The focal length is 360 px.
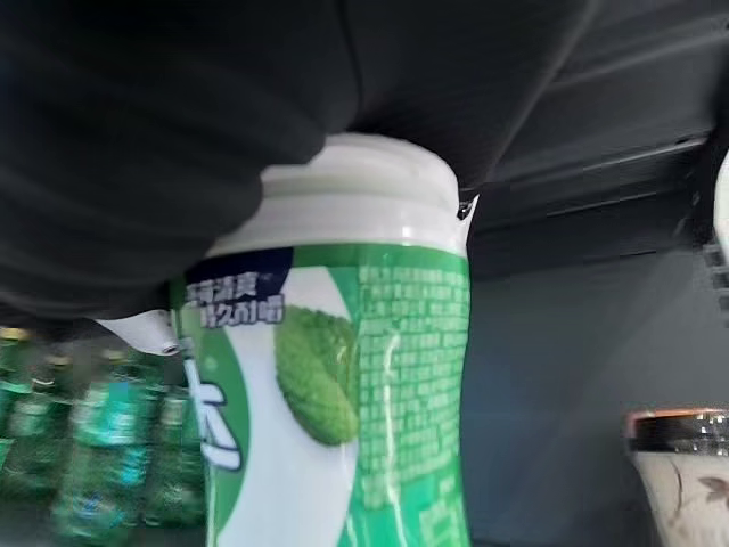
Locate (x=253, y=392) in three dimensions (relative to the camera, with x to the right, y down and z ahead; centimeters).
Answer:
(-1.8, 2.0, 7.0)

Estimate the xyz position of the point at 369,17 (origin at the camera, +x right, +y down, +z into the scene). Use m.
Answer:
(0.003, -0.039, 0.051)

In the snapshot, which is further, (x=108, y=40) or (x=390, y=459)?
(x=390, y=459)

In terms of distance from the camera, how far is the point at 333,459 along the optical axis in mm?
68

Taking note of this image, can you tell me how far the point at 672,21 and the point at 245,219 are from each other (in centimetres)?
19.3

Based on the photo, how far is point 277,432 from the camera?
69 millimetres

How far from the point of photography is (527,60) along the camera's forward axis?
0.062 metres

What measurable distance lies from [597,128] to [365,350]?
239mm

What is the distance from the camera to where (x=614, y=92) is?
0.620 ft

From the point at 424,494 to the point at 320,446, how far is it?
26 mm

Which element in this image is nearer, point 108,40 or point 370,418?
point 108,40

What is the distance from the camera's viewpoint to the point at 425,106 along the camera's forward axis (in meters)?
0.067

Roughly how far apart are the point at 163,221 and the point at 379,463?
0.060 metres

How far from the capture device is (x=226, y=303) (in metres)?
0.072

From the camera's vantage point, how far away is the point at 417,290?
0.074m

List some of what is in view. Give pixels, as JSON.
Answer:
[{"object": "pale floral container", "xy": [684, 478]}]

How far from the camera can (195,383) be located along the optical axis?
7.7cm
